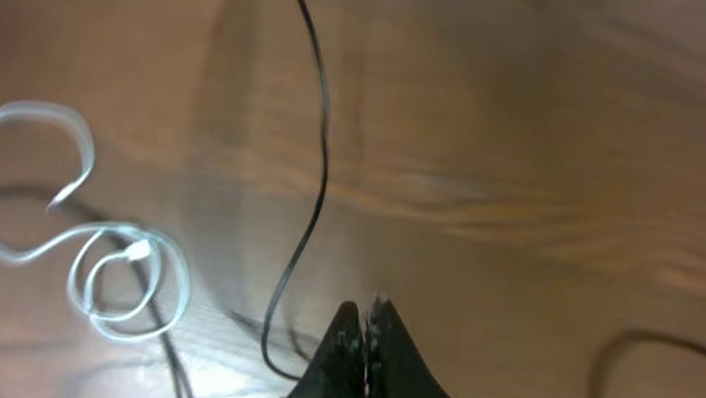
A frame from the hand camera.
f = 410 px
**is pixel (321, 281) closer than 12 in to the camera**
no

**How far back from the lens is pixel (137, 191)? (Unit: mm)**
Along the camera's viewing axis, pixel (137, 191) is 393 mm out.

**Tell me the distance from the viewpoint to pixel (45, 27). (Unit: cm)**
Pixel (45, 27) lies at roughly 39.1 cm from the camera.

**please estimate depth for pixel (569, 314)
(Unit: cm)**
The z-distance from the camera to pixel (569, 314) is 41.8 cm.

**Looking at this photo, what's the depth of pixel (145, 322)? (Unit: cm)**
In camera coordinates, pixel (145, 322) has a depth of 39.1 cm.

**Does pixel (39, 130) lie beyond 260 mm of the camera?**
yes

